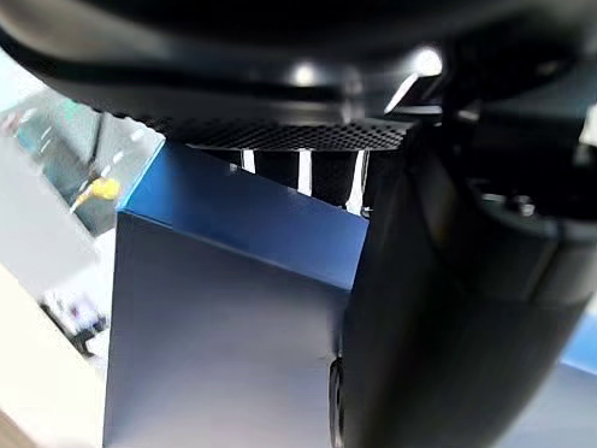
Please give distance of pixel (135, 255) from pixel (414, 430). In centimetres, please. 6.8 centimetres
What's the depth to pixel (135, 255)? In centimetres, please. 8.3 centimetres
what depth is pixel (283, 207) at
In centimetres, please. 9.2 centimetres
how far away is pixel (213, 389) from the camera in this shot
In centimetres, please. 11.5 centimetres
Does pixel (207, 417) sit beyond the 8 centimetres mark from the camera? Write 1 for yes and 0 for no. 1
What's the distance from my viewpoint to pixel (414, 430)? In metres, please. 0.058 metres
